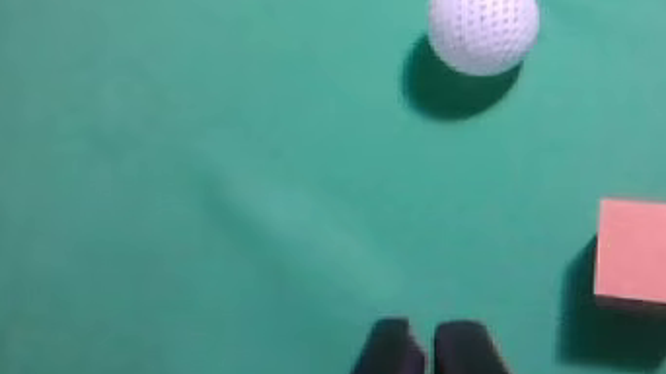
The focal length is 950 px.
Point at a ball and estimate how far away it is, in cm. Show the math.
Position in the image: (483, 22)
Endpoints: (427, 20), (540, 20)
Span in the image = 540 - 427 = 113 px
Physical span: about 4.0 cm
Depth = focal length * physical span / span in the image = 950 * 4.0 / 113 = 33.6 cm
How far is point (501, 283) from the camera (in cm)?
33.1
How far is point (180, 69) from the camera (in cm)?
39.0
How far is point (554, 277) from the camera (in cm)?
32.8
